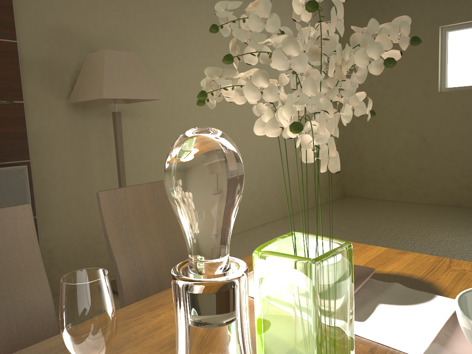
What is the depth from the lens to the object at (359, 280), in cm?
105.7
